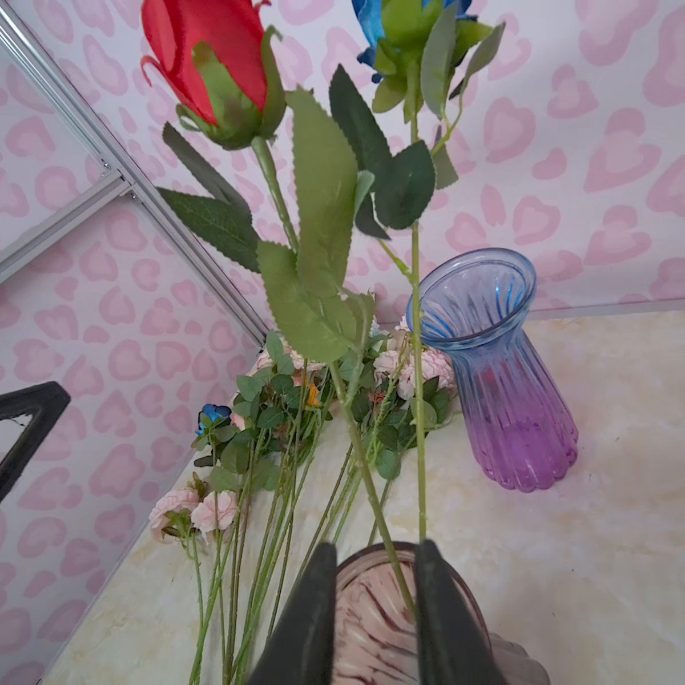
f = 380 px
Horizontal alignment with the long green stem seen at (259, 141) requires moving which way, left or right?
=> Left.
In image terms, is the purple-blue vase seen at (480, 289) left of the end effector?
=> No.
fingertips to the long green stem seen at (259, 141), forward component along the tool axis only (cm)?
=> About 11.7 centimetres.
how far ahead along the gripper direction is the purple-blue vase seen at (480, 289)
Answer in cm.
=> About 24.1 centimetres.
